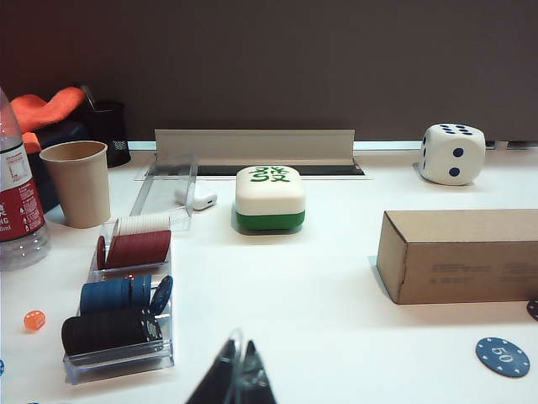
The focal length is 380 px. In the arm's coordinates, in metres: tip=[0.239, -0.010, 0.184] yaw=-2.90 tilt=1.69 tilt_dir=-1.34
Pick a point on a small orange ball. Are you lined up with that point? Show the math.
Small orange ball: at (34, 319)
Spot straight below the gripper: below the picture
Error right in the picture ≈ -0.202 m
Error up in the picture ≈ 0.192 m
Picture right, in the arm's axes = (cos(yaw), sin(yaw)) = (cos(-2.90), sin(-2.90)) = (-0.971, -0.239)
Picture up, in the arm's axes = (-sin(yaw), cos(yaw)) = (0.239, -0.971)
Move = error right × picture right + error up × picture up = -0.202 × (-0.971, -0.239) + 0.192 × (0.239, -0.971) = (0.242, -0.138) m
Goal = tip + move = (0.239, -0.010) + (0.242, -0.138) = (0.481, -0.148) m
Length of the move = √(0.242² + (-0.138)²) = 0.279 m
Lined up (within 0.02 m)? 0.279 ≥ 0.02, so no
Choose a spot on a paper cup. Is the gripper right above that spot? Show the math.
Paper cup: at (76, 164)
Spot straight below the gripper: below the picture
Error right in the picture ≈ -0.227 m
Error up in the picture ≈ 0.357 m
Picture right, in the arm's axes = (cos(yaw), sin(yaw)) = (cos(-2.90), sin(-2.90)) = (-0.971, -0.239)
Picture up, in the arm's axes = (-sin(yaw), cos(yaw)) = (0.239, -0.971)
Move = error right × picture right + error up × picture up = -0.227 × (-0.971, -0.239) + 0.357 × (0.239, -0.971) = (0.306, -0.292) m
Goal = tip + move = (0.239, -0.010) + (0.306, -0.292) = (0.545, -0.302) m
Length of the move = √(0.306² + (-0.292)²) = 0.423 m
Lined up (within 0.02 m)? 0.423 ≥ 0.02, so no
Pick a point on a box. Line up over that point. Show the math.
Box: at (438, 256)
Spot straight below the gripper: below the picture
Error right in the picture ≈ 0.149 m
Error up in the picture ≈ 0.225 m
Picture right, in the arm's axes = (cos(yaw), sin(yaw)) = (cos(-2.90), sin(-2.90)) = (-0.971, -0.239)
Picture up, in the arm's axes = (-sin(yaw), cos(yaw)) = (0.239, -0.971)
Move = error right × picture right + error up × picture up = 0.149 × (-0.971, -0.239) + 0.225 × (0.239, -0.971) = (-0.091, -0.254) m
Goal = tip + move = (0.239, -0.010) + (-0.091, -0.254) = (0.148, -0.264) m
Length of the move = √((-0.091)² + (-0.254)²) = 0.270 m
Lined up before the move (within 0.02 m)? 0.270 ≥ 0.02, so no
